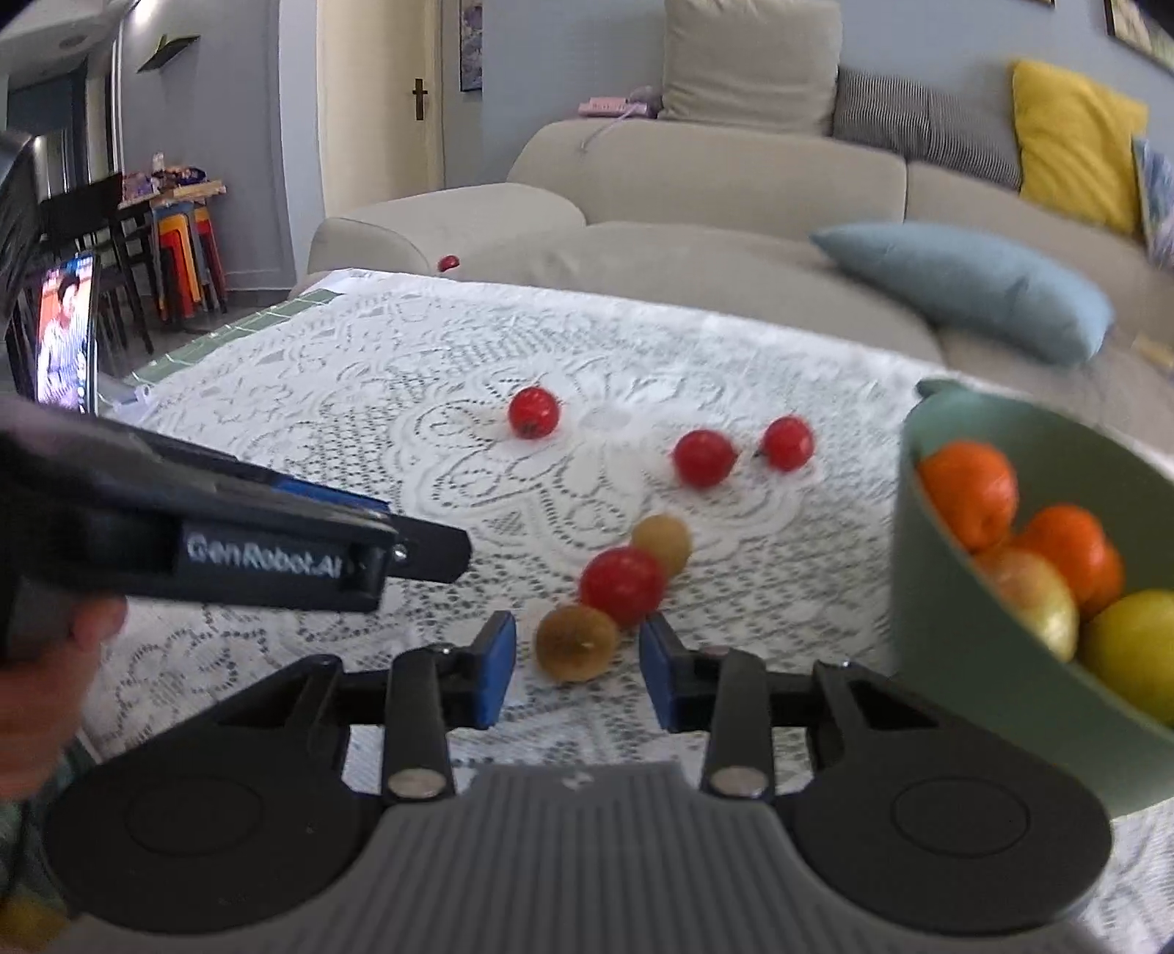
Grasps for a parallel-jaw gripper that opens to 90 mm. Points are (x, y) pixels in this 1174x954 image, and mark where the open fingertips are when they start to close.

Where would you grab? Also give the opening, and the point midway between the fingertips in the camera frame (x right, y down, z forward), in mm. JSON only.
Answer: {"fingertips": [[481, 423], [590, 430]], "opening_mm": 65, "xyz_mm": [-27, -40, 320]}

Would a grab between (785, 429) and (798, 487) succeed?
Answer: Yes

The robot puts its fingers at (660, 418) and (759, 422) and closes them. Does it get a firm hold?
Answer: No

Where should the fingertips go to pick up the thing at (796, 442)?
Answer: [[732, 452], [831, 454]]

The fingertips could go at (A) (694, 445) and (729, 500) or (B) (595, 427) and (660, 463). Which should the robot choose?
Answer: A

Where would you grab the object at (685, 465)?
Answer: [[652, 464], [755, 481]]

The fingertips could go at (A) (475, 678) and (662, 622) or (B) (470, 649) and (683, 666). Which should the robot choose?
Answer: B

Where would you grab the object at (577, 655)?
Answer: [[499, 641], [655, 669]]

